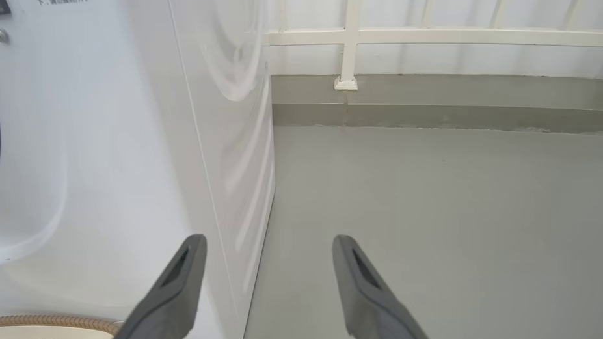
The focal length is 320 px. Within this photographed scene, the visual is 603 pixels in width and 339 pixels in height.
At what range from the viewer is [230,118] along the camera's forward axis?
0.316 meters

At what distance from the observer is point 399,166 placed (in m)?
0.782

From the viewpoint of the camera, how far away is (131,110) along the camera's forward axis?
169 mm

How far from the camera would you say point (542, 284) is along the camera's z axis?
530 millimetres

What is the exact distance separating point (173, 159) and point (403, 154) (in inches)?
27.85

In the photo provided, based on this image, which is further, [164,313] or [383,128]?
[383,128]

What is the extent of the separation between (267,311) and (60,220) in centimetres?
33.5

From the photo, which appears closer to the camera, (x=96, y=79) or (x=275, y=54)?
(x=96, y=79)

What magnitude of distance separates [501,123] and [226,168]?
86.3 cm

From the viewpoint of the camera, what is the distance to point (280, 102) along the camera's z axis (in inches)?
35.61

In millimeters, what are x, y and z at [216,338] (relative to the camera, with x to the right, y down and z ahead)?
(-94, 189, 331)

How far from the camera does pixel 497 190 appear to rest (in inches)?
28.07

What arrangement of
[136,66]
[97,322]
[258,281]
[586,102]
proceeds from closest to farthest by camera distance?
1. [136,66]
2. [97,322]
3. [258,281]
4. [586,102]

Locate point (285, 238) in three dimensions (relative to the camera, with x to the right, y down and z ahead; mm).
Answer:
(-30, 132, 595)

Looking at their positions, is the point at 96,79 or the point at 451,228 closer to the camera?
the point at 96,79

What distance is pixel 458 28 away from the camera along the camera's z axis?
0.908m

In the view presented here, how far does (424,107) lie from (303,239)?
1.752 feet

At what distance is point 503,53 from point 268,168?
838 mm

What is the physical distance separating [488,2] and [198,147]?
3.164 feet

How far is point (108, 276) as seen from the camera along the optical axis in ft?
0.896

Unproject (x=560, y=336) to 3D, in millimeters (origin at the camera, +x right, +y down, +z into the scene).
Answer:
(360, 232, 459)

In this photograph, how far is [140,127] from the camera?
175mm

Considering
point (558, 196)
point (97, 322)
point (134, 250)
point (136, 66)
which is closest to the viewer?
point (136, 66)
